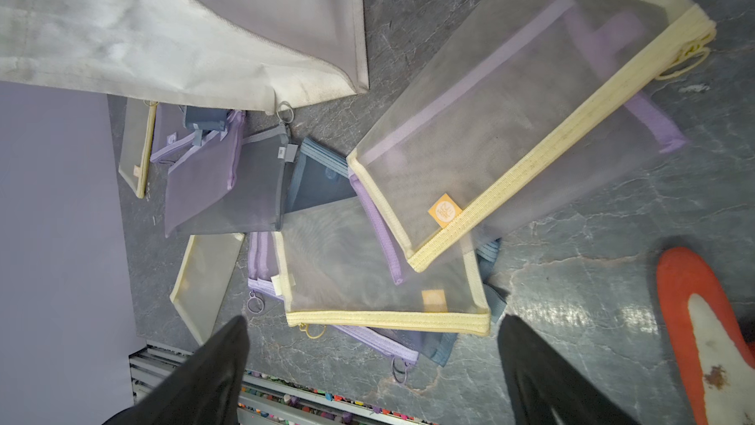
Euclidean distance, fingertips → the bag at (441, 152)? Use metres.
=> 0.163 m
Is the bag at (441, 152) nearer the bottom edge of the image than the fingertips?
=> no
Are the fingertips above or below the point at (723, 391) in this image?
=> above
